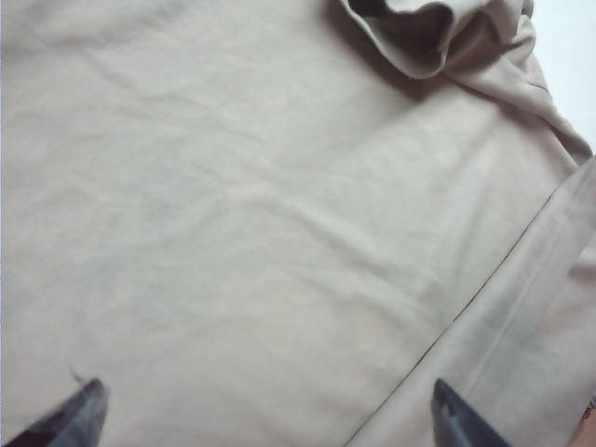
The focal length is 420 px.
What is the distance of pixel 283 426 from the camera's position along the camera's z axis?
20.1 centimetres

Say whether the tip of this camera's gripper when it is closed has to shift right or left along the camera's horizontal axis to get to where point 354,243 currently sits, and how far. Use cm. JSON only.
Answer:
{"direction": "right", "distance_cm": 3.6}

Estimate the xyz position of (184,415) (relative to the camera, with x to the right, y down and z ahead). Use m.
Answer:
(-0.052, 0.082, 0.181)

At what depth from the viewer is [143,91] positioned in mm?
190

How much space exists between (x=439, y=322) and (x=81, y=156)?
20.6 centimetres

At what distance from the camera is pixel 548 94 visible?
310 millimetres

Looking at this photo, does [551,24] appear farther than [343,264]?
Yes

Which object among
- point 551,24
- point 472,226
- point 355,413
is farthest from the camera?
point 551,24

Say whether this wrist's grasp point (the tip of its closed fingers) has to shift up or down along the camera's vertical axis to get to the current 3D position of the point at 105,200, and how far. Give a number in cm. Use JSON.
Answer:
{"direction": "up", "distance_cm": 4.8}

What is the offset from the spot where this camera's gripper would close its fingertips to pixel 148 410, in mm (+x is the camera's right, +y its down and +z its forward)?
(-56, 39, 80)

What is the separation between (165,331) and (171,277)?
0.02 metres

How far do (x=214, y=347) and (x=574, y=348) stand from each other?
259mm

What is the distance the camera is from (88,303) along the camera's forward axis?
0.559 ft

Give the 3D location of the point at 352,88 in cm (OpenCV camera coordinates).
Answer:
(2.6, -7.7, 23.9)

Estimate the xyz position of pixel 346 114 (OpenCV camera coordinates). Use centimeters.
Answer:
(2.3, -6.2, 23.5)

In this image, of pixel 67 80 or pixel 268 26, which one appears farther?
pixel 268 26

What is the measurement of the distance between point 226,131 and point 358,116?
77 mm

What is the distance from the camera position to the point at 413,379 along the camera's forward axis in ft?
0.78

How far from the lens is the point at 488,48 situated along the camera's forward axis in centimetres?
26.6

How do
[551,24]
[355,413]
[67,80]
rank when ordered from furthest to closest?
1. [551,24]
2. [355,413]
3. [67,80]

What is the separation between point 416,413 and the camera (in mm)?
233

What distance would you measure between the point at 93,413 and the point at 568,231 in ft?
1.09

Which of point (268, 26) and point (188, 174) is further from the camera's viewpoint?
point (268, 26)

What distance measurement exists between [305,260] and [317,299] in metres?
0.02

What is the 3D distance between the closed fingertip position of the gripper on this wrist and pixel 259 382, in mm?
109

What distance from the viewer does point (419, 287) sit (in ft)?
0.81

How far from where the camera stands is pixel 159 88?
19.4 cm
